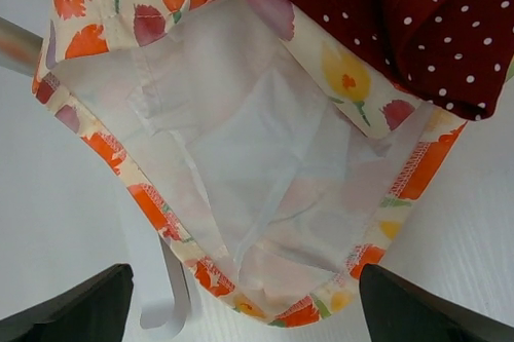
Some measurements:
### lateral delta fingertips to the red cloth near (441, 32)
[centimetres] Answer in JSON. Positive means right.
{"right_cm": 8.6}

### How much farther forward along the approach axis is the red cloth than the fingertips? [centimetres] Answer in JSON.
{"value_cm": 9.5}

